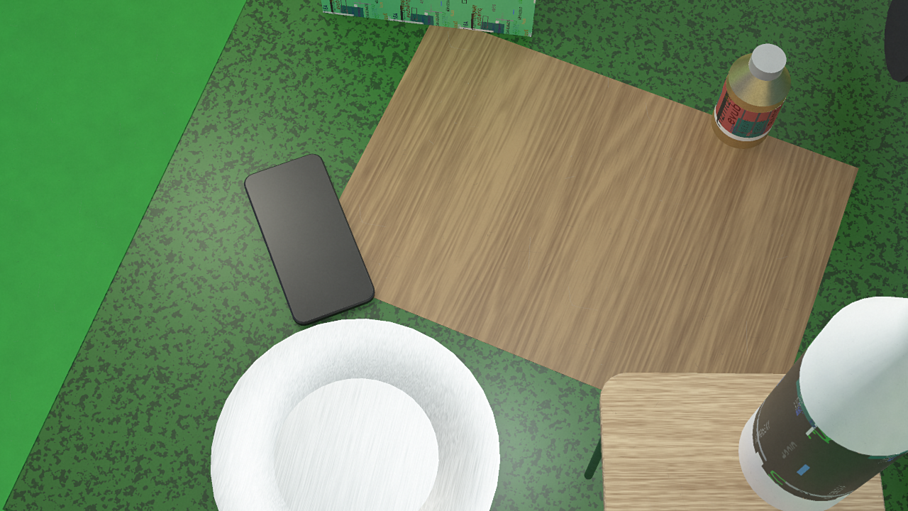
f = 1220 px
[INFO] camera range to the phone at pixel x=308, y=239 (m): 1.110
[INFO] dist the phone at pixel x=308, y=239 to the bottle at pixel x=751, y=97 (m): 0.416
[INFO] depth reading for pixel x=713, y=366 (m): 1.072
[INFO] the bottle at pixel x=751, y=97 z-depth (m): 1.084
